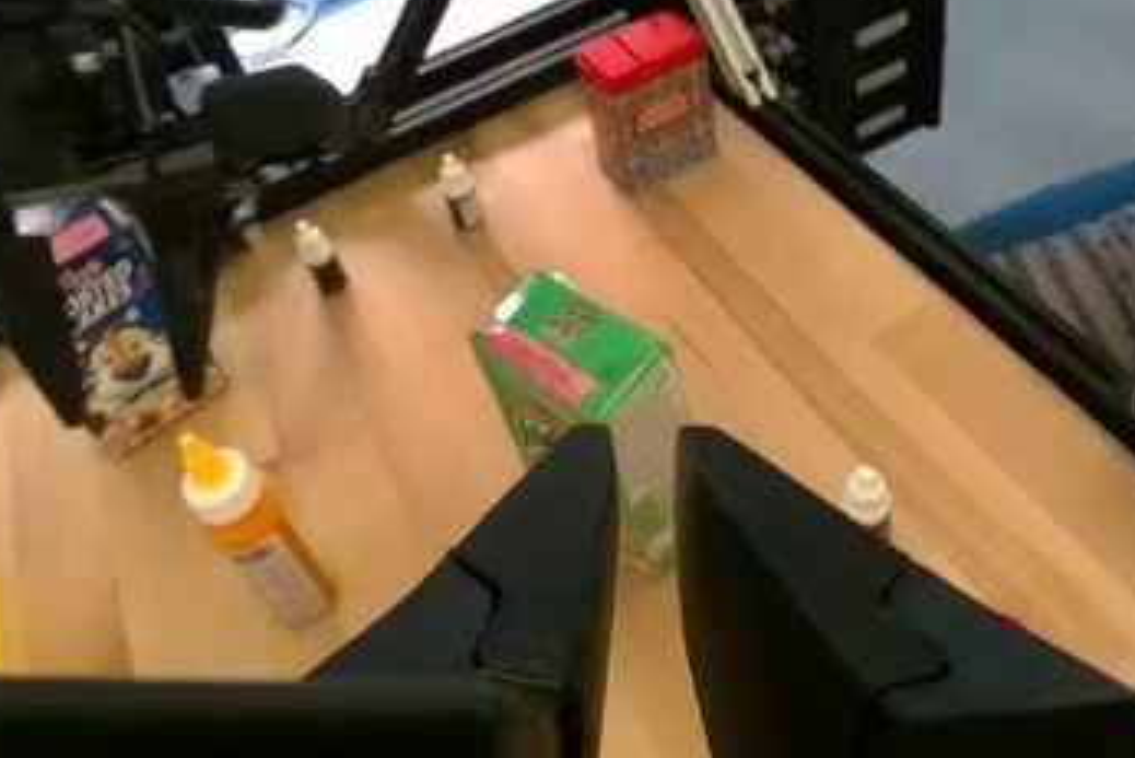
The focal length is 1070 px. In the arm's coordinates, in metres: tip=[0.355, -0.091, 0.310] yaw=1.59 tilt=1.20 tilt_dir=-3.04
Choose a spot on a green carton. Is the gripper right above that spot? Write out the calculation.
Green carton: at (575, 369)
Going straight down, the gripper lands: below the picture
Offset right in the picture ≈ -0.037 m
Offset up in the picture ≈ 0.197 m
Picture right, in the arm's axes = (cos(yaw), sin(yaw)) = (cos(1.59), sin(1.59)) = (-0.019, 1.000)
Picture up, in the arm's axes = (-sin(yaw), cos(yaw)) = (-1.000, -0.019)
Move = offset right × picture right + offset up × picture up = -0.037 × (-0.019, 1.000) + 0.197 × (-1.000, -0.019) = (-0.196, -0.041) m
Target = tip + move = (0.355, -0.091) + (-0.196, -0.041) = (0.159, -0.132) m
Distance to move = √((-0.196)² + (-0.041)²) = 0.200 m
Lined up (within 0.02 m)? 0.200 ≥ 0.02, so no
